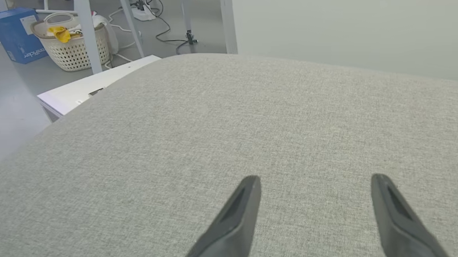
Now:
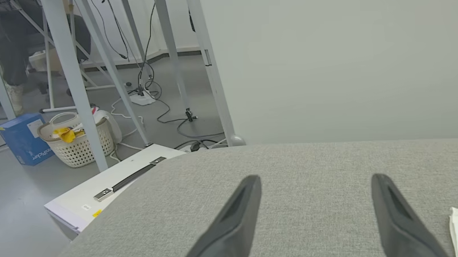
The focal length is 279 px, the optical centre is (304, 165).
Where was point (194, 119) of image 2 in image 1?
[194, 43]
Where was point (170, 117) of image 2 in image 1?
[170, 36]
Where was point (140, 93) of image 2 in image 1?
[141, 7]
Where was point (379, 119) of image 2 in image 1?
[385, 60]
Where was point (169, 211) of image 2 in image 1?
[170, 92]
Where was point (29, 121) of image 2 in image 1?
[22, 16]
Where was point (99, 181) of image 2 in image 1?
[93, 82]
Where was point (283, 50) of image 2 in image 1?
out of view
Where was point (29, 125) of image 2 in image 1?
[22, 20]
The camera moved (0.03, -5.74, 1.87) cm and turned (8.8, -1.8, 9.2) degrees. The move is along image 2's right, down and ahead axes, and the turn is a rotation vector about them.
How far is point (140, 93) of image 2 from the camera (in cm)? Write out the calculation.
In image 1: (141, 7)
Lens distortion: too large to triangulate
Depth by eye ≈ 161.2 cm
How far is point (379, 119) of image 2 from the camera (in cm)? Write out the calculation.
In image 1: (385, 60)
Lens distortion: small
With the camera's turn undone = (385, 60) rotated by (-8.8, 1.8, -9.2) degrees = (377, 94)
Parallax in y = 94 - 119 = -25 px
Pixels from centre = 94 - 165 = -71 px
Depth = (focal length · move down - pixels from centre · move ahead) / parallax = (279 · (-5.74) - (-71) · 1.87) / (-25) = (-1601.46 - (-132.77)) / (-25) = -1468.69 / (-25) = 58.7 cm
